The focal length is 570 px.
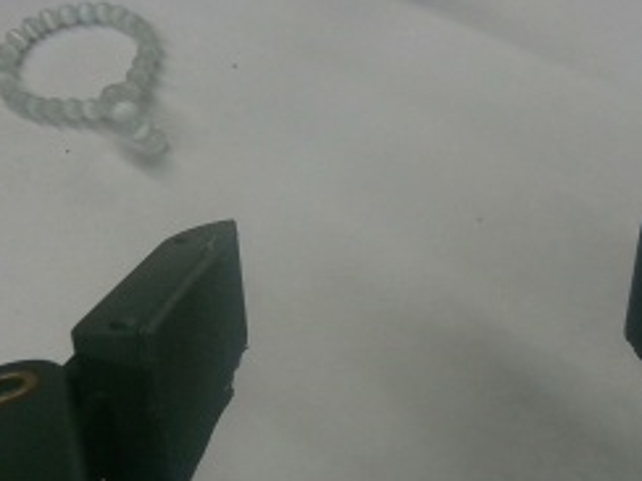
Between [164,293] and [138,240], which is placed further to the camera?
[138,240]

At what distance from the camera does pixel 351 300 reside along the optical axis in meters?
0.142

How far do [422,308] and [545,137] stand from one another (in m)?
0.063

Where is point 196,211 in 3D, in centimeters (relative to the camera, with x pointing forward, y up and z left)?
(16.0, 0.8, 3.3)

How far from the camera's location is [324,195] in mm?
157

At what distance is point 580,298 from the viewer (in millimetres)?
133

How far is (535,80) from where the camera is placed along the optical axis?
6.52 inches

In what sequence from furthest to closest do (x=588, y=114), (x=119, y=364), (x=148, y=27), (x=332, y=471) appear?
(x=148, y=27) → (x=588, y=114) → (x=332, y=471) → (x=119, y=364)

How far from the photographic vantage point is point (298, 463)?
0.126m

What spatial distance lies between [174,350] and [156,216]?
0.091m

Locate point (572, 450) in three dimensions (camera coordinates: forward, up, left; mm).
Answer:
(118, -46, -55)

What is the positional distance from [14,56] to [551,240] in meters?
0.172

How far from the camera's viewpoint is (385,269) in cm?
14.5

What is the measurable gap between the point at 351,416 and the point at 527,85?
0.108 meters

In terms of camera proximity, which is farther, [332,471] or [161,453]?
[332,471]

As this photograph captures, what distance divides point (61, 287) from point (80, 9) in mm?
98

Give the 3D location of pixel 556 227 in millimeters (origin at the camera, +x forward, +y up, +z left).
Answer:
(143, 3, -62)

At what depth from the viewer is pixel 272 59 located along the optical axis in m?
0.182

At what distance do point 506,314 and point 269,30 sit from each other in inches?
4.61

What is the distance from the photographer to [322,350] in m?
0.137

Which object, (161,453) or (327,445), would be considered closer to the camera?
(161,453)

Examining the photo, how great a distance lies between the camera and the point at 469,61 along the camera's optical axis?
6.77 inches

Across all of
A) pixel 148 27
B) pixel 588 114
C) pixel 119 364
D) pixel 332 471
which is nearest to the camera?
pixel 119 364
